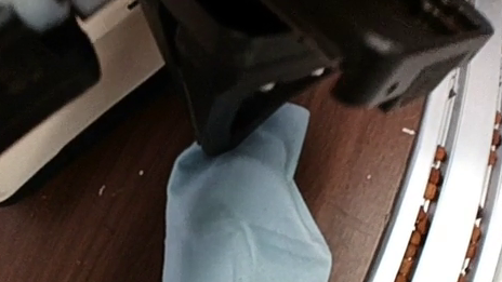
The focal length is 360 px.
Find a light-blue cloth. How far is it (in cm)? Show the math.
Location: (249, 259)
Opposite edges: (165, 242), (331, 253)
Size in pixels = sqrt((331 - 165)^2 + (253 - 242)^2) = 166 px
Physical size ≈ 7.2 cm
Depth = focal length * physical size / size in pixels = 360 * 7.2 / 166 = 15.6 cm
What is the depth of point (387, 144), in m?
0.17
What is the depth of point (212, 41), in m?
0.07
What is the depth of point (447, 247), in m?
0.15
